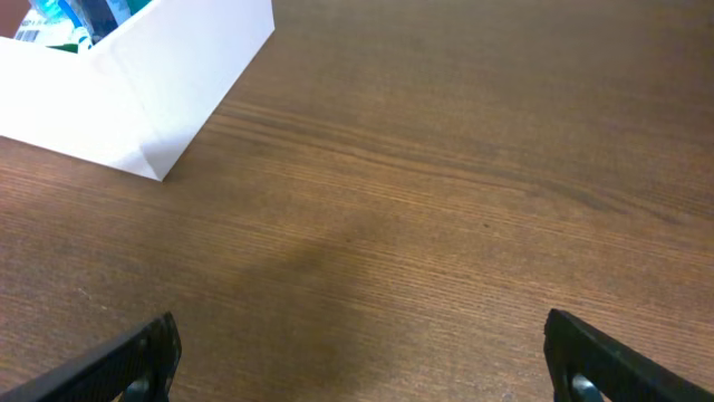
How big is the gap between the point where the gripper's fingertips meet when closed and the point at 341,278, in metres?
0.113

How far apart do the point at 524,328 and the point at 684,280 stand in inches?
4.41

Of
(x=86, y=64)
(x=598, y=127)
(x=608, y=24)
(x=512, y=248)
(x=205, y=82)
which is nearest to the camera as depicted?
(x=86, y=64)

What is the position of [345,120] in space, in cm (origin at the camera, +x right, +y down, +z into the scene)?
(-0.7, -6.1, 28.0)

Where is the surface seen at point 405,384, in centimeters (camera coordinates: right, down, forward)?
(2.6, 9.1, 17.8)

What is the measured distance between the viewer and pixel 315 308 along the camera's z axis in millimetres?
196

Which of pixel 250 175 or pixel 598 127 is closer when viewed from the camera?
pixel 250 175

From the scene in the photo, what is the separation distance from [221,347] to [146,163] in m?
0.121

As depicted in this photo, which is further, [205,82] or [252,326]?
[205,82]

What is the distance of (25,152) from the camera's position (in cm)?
24.3

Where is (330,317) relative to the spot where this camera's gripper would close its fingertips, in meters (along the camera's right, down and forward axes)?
(-0.012, 0.028, 0.099)

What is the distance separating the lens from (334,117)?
0.280 meters

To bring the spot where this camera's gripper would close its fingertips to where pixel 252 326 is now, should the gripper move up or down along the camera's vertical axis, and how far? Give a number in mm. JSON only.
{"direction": "down", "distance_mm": 32}

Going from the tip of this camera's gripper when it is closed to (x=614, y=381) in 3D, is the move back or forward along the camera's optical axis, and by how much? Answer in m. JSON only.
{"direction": "back", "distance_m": 0.025}

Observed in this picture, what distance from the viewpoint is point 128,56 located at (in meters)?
0.180

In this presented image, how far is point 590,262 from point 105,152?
0.309m

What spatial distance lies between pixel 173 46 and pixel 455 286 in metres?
0.215

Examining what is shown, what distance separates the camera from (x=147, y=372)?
8.2cm

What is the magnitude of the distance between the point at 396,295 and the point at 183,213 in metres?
0.139

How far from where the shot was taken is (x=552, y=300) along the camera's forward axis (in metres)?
0.207

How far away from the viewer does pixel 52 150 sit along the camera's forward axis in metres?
0.244

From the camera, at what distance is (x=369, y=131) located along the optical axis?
0.274 meters

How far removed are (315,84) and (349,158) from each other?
3.33 inches

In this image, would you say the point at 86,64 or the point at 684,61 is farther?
the point at 684,61

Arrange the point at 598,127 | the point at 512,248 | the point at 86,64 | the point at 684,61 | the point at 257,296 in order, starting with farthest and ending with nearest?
1. the point at 684,61
2. the point at 598,127
3. the point at 512,248
4. the point at 257,296
5. the point at 86,64

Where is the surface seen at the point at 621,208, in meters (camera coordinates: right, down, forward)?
(0.185, 0.006, 0.247)

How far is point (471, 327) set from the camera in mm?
195
